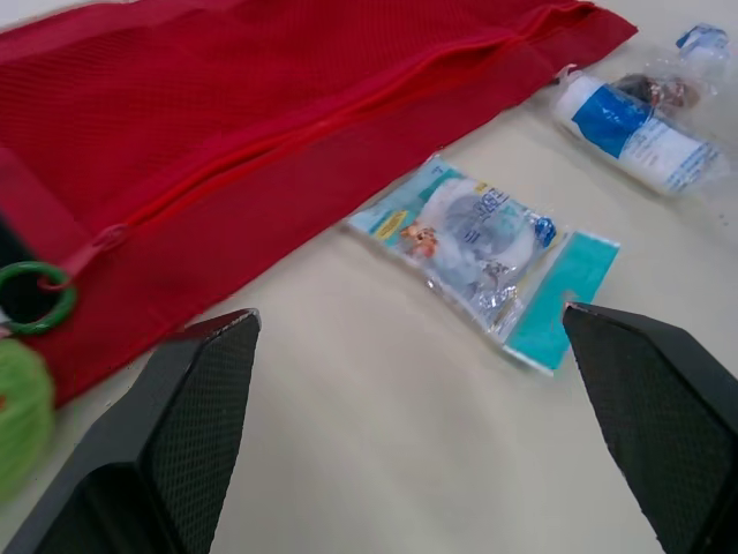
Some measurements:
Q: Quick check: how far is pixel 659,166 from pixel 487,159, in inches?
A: roughly 3.4 inches
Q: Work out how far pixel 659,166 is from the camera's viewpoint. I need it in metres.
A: Its depth is about 0.229 metres.
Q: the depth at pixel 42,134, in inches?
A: Estimated at 6.8 inches.
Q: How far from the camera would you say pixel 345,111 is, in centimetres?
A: 21.3 centimetres.
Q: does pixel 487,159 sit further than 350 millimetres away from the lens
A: nope
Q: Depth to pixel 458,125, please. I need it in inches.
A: 9.4 inches from the camera.
